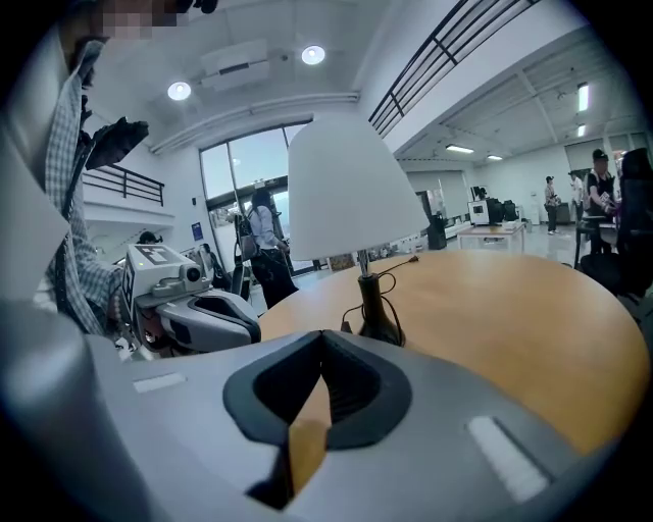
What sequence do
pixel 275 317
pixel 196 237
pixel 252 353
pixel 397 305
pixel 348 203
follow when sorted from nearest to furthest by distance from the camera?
pixel 252 353, pixel 348 203, pixel 397 305, pixel 275 317, pixel 196 237

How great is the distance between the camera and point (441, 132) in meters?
2.03

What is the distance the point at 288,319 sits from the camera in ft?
1.41

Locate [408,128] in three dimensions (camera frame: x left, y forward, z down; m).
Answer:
(-1.585, 2.177, -2.401)

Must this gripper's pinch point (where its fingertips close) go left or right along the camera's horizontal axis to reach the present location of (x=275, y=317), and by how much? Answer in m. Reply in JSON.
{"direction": "left", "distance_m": 0.148}

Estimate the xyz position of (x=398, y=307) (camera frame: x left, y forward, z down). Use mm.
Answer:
(-176, 335, 121)

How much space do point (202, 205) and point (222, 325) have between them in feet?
15.07

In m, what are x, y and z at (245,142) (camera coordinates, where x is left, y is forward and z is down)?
(2.124, 3.311, -3.084)

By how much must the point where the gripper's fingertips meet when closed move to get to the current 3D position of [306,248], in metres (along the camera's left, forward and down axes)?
(0.015, 0.082, -0.063)

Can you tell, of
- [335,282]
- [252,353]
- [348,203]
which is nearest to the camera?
[252,353]

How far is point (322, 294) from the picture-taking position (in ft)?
1.83

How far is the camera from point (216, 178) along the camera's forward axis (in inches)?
131.47

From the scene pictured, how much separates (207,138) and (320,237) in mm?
5110

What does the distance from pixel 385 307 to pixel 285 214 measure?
12.593 ft

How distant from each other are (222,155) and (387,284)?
16.195 feet

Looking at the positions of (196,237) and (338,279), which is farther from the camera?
(196,237)

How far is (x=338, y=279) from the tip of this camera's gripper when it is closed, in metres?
0.57

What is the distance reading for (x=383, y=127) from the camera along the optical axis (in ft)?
9.32

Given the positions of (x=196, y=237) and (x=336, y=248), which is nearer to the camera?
(x=336, y=248)

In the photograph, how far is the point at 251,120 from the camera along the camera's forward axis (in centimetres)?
289.1

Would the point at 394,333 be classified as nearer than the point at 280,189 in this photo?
Yes

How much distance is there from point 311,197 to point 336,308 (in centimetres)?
33.0

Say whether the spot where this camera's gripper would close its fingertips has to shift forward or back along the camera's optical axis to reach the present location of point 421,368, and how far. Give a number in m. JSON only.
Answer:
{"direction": "back", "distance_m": 0.056}

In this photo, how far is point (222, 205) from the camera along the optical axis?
3.47 m

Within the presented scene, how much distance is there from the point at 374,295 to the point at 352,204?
0.15 metres

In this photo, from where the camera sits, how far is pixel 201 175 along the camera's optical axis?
3209 millimetres

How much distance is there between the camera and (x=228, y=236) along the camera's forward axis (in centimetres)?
359.5
